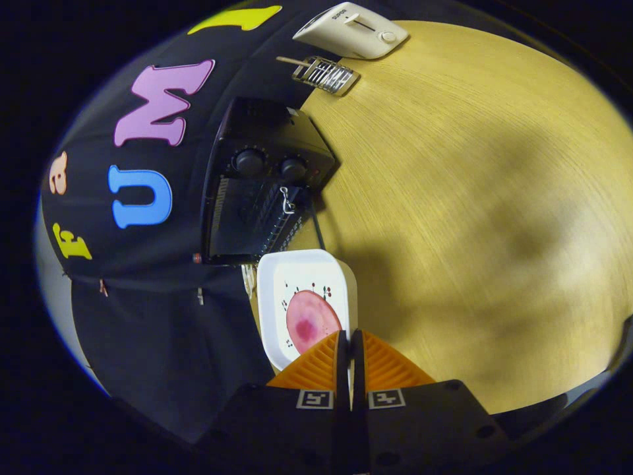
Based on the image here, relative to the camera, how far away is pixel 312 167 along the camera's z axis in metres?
0.31

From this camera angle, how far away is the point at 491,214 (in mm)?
149

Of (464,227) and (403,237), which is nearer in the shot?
(464,227)

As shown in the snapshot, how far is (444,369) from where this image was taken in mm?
190

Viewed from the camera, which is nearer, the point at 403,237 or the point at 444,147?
the point at 444,147

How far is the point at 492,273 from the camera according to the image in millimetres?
150

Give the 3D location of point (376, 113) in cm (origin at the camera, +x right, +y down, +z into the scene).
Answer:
(7.7, -21.1, 25.9)

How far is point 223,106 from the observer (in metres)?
0.50

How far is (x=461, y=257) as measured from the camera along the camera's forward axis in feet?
0.59

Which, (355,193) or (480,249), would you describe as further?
(355,193)

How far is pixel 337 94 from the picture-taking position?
0.32 meters

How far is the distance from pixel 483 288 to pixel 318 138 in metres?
0.34

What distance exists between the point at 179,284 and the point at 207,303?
0.643 feet

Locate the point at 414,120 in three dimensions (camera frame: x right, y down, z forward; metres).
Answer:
(0.111, -0.167, 0.208)

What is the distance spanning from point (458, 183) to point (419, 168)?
0.05m

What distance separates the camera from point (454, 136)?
169 mm

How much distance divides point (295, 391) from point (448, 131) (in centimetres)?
27.4
